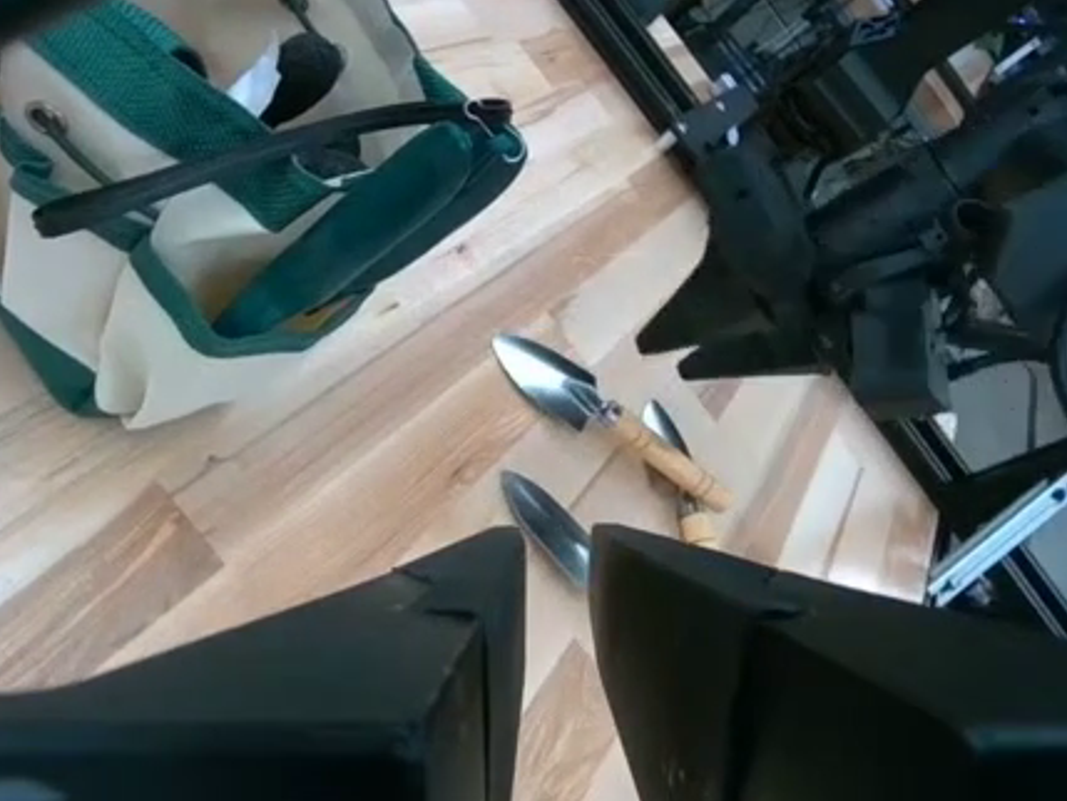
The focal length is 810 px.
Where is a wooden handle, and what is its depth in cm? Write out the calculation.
Position in the image: (665, 458)
Edges: (617, 422), (727, 507)
Span in pixels = √((727 - 617)² + (507 - 422)²) = 139 px
Physical span ≈ 9.0 cm
Distance = focal length · physical span / span in pixels = 810 · 9.0 / 139 = 52.4 cm
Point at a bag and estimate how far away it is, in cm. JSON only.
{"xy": [172, 279], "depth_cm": 22.2}
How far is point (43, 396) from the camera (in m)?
0.286
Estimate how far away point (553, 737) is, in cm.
35.9
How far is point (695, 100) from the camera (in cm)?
73.9
